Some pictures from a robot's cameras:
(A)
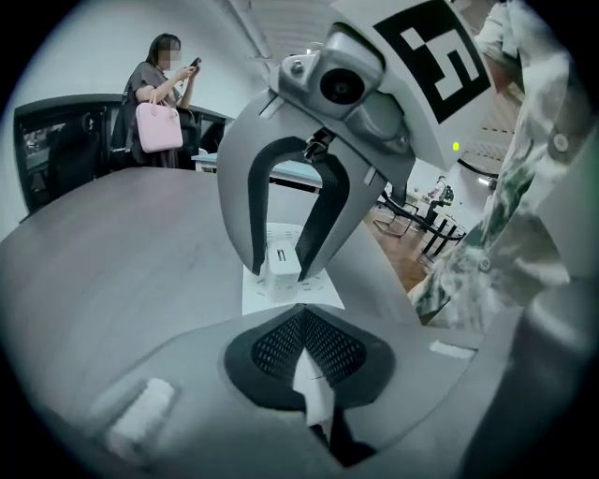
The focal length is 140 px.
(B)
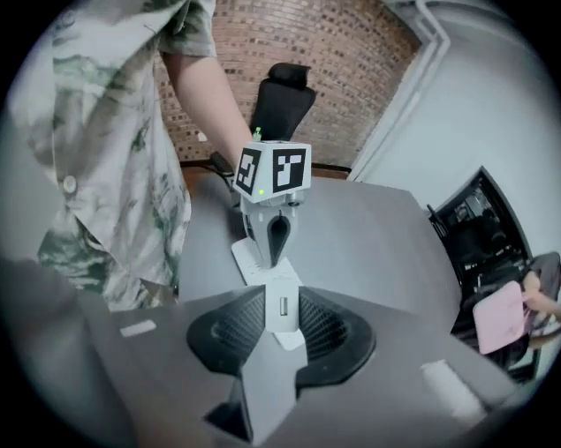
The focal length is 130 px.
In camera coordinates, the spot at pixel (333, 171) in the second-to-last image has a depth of 98 millimeters.
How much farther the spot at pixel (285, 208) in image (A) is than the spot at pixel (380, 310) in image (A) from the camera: 167 millimeters.
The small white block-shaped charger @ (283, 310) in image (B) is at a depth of 92 millimeters.
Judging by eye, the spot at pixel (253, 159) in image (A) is 83 millimeters from the camera.
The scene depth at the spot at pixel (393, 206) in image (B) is 468 millimeters.
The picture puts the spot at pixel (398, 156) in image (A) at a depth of 89 millimeters.
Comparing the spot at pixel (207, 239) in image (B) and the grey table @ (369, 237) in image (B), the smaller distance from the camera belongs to the spot at pixel (207, 239) in image (B).
